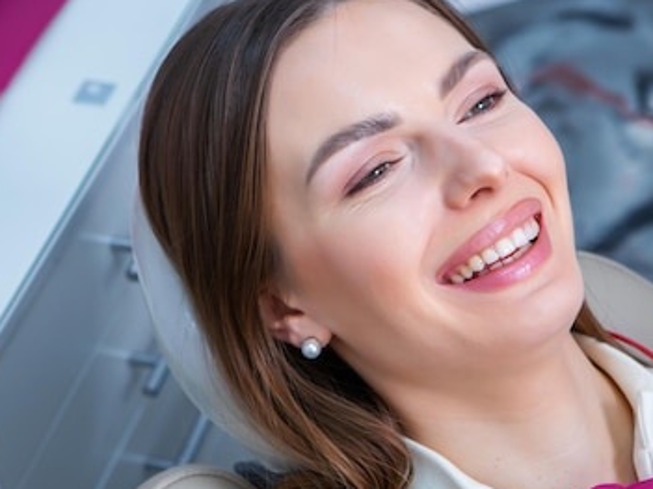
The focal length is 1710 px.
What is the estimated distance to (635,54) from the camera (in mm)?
2682

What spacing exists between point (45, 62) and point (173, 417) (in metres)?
0.40

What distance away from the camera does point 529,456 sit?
1213mm

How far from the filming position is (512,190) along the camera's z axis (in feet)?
3.76

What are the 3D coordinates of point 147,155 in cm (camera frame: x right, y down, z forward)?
(-13, -6, 124)

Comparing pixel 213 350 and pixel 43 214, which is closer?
pixel 213 350

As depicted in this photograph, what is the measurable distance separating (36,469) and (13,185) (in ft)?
0.82

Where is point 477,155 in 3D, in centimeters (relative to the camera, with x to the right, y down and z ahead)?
(10, -6, 113)

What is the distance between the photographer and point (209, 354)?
1.26 meters

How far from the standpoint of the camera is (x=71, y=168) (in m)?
1.53

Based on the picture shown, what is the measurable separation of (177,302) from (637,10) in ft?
5.47

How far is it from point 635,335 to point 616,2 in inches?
56.8

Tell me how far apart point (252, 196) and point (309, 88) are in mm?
83

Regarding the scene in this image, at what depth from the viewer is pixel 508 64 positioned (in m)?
2.66

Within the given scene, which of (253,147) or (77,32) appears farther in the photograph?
(77,32)

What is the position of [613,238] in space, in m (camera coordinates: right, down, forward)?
(0.40, -0.01, 2.38)

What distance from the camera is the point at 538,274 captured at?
3.72 ft

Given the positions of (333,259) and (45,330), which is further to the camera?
(45,330)

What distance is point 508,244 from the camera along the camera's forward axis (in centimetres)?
113

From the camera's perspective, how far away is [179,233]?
48.0 inches

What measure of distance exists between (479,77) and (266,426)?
293 mm
